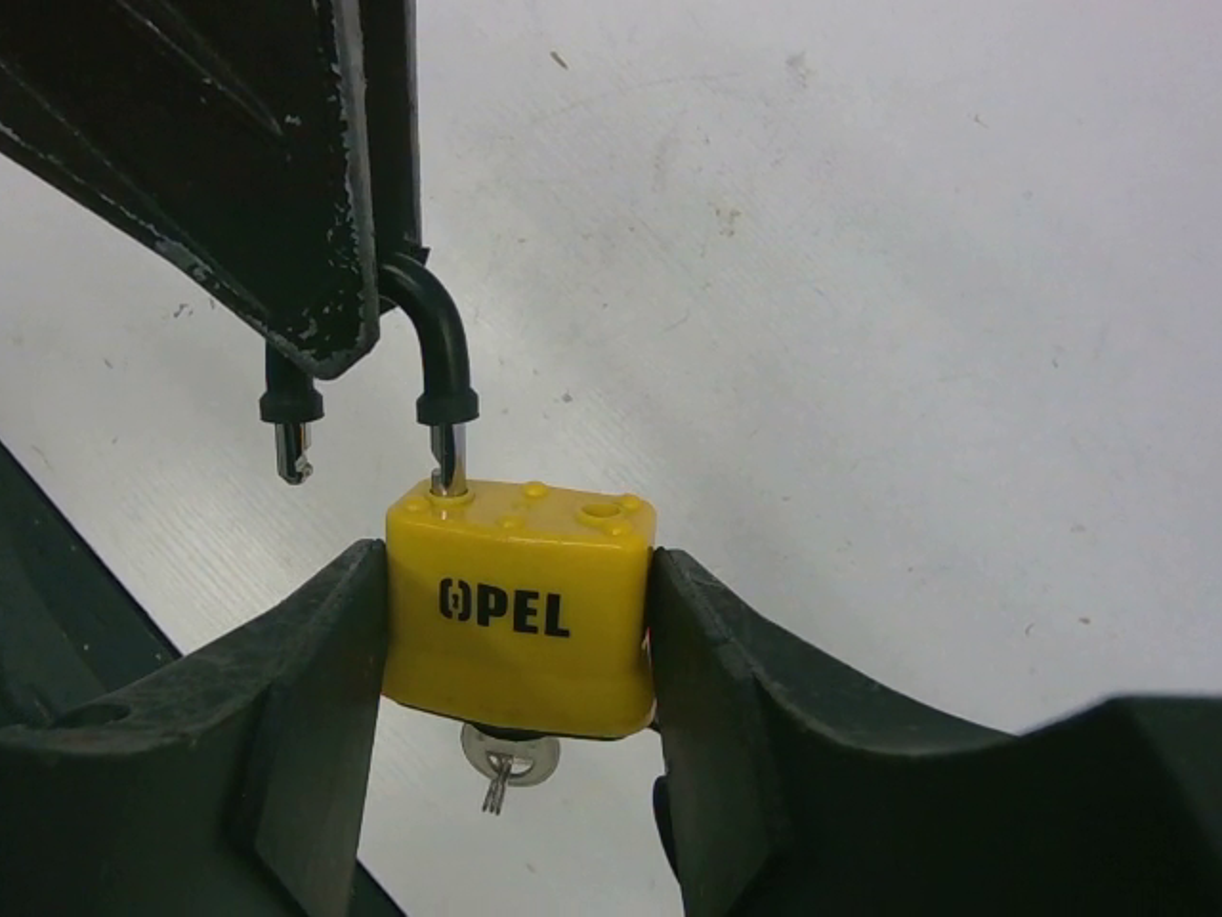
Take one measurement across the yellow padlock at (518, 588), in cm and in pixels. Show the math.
True size ~ 4.0 cm
Edge pixels: (517, 729), (520, 485)
Size in the image = sqrt((520 - 517)**2 + (729 - 485)**2) = 244 px
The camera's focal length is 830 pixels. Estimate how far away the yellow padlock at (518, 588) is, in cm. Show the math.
Depth = focal length * true size / size in the image = 830 * 4.0 / 244 = 13.6 cm
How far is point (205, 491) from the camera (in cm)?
40.8
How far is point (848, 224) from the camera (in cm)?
43.5
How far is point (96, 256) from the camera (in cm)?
42.2
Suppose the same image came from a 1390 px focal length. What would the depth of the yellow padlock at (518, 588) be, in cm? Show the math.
Depth = focal length * true size / size in the image = 1390 * 4.0 / 244 = 22.8 cm
